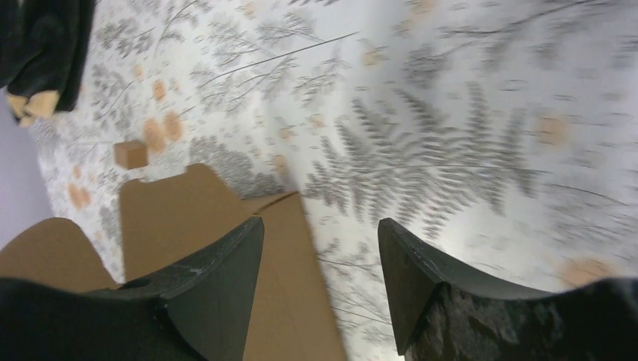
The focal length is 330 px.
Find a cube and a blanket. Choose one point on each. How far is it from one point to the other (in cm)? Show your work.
Cube: at (130, 153), depth ≈ 35.4 cm
Blanket: at (37, 45), depth ≈ 36.1 cm
Offset across the image ≈ 16.4 cm
Depth offset = 36.1 − 35.4 = 0.7 cm
Distance = √(offset across the image² + depth offset²) = √(16.4² + 0.7²) = 16.4 cm
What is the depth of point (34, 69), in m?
0.387
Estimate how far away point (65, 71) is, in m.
0.394
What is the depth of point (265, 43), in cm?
24.5
